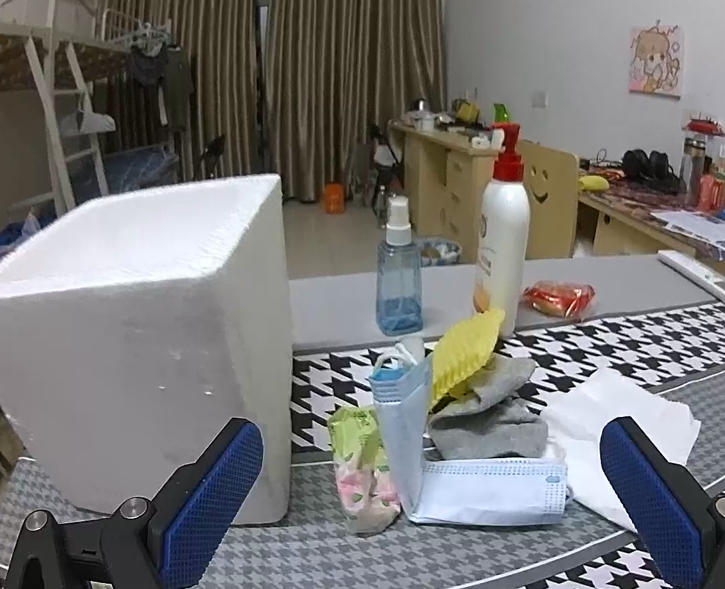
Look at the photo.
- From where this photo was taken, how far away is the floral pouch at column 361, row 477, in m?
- 0.212 m
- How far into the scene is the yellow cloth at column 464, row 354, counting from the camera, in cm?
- 27.1 cm
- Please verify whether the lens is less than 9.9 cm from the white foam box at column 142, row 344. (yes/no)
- no
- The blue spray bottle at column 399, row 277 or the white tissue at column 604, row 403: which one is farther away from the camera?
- the blue spray bottle
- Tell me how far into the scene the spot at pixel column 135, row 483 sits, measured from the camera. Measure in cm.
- 19.0 cm
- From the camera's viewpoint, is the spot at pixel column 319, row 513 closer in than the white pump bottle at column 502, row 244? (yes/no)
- yes
